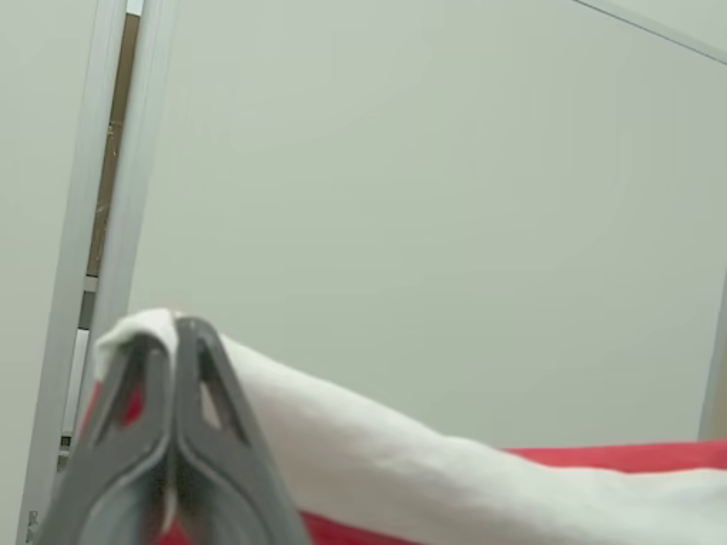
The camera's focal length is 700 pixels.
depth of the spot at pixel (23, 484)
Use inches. Roughly 25.8 in from the viewpoint.
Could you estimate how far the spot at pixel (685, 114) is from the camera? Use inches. Roughly 40.8 in from the viewpoint.
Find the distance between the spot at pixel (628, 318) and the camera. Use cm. Roughly 104.2 cm from the viewpoint.
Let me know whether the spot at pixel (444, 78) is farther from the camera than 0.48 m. Yes.
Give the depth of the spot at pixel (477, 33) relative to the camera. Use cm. Looks like 86.7 cm.
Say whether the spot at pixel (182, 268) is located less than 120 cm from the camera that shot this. Yes.
